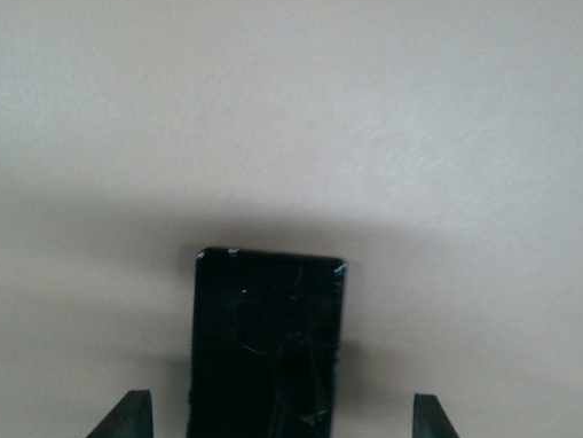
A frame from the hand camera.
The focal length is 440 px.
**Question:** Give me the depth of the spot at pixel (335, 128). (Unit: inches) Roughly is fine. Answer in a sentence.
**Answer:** From where the picture was taken, the spot at pixel (335, 128) is about 8 inches away.

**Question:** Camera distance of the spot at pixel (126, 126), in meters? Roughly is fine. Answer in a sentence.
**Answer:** In camera coordinates, the spot at pixel (126, 126) has a depth of 0.22 meters.

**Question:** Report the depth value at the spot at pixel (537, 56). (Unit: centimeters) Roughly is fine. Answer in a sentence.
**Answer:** The spot at pixel (537, 56) lies at roughly 20 centimeters from the camera.

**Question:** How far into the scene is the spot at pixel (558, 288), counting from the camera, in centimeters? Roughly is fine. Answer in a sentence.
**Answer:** The range from the camera to the spot at pixel (558, 288) is 21 centimeters.

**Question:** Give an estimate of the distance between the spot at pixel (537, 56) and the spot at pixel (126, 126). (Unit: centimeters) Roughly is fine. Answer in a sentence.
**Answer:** A string stretched from the spot at pixel (537, 56) to the spot at pixel (126, 126) would measure 20 centimeters.

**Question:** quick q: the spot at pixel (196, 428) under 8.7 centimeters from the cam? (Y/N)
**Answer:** N

